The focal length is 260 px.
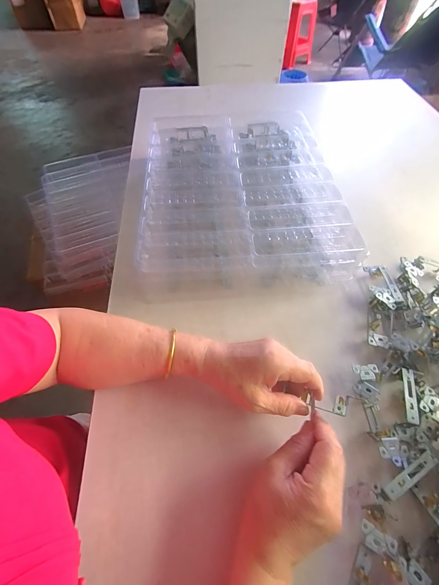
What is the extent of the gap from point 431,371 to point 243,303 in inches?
11.27

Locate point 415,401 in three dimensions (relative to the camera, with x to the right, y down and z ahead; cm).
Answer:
(24.6, 13.7, 32.9)

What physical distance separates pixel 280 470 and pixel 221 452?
0.08 metres

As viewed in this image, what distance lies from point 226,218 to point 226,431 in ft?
1.07

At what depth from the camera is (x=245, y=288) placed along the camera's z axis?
1.457 ft

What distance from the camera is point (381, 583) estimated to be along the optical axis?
248mm

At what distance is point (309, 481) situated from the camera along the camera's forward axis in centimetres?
23.8

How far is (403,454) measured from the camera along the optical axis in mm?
300

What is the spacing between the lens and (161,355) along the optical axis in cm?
32.1

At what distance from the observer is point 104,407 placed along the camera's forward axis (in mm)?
344

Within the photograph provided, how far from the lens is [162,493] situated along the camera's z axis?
29.7cm

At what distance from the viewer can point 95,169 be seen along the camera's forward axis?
934 millimetres

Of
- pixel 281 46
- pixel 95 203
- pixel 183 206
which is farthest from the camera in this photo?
pixel 281 46

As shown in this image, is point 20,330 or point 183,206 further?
point 183,206

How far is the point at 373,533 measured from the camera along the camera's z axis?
0.26 metres

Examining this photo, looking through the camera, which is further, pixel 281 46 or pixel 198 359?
pixel 281 46

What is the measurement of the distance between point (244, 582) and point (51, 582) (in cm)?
15.1

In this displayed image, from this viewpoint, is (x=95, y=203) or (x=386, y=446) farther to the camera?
(x=95, y=203)

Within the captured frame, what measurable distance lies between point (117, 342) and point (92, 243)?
0.47 meters

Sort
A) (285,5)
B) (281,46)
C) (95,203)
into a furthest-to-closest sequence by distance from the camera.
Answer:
(281,46)
(285,5)
(95,203)

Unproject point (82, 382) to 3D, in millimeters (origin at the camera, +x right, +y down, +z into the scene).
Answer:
(-176, 116, 337)

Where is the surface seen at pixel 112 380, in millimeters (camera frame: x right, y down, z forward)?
(-136, 112, 334)

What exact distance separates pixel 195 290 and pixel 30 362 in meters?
0.24
